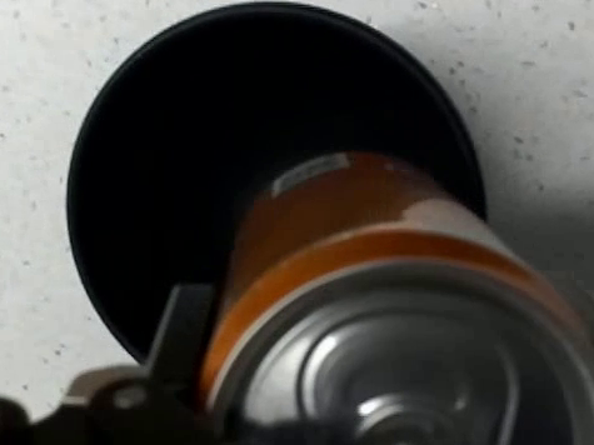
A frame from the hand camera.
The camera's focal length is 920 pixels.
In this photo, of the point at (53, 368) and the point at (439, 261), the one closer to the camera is the point at (439, 261).
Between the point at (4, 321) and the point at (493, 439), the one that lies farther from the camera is the point at (4, 321).
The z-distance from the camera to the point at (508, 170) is 320 mm.
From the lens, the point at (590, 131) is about 314 mm away.
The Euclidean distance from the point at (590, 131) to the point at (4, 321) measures 224 mm.
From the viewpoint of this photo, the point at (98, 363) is 349 mm away.
